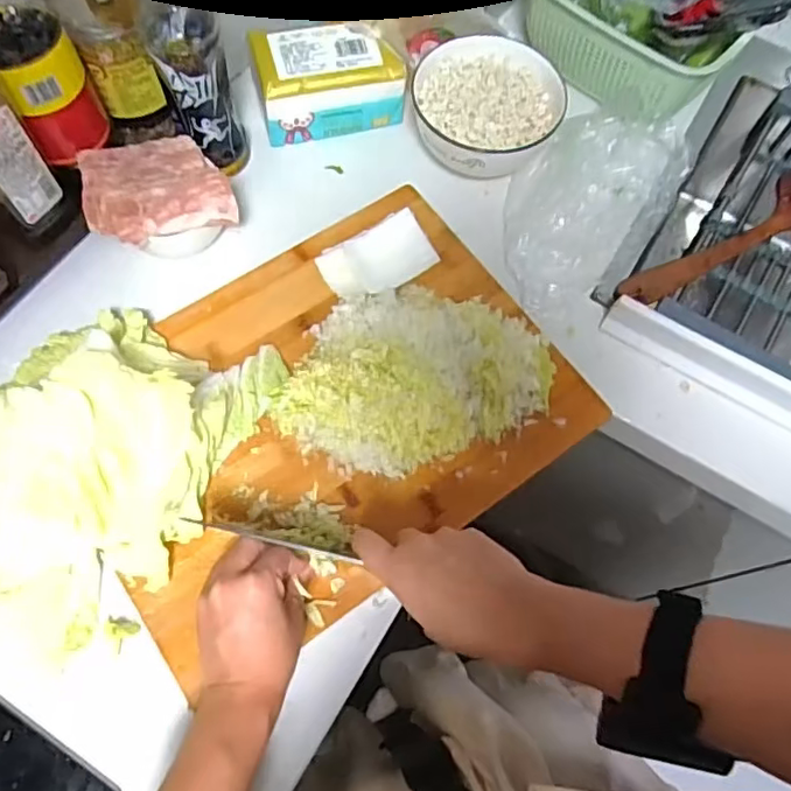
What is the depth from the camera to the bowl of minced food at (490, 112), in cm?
67.5
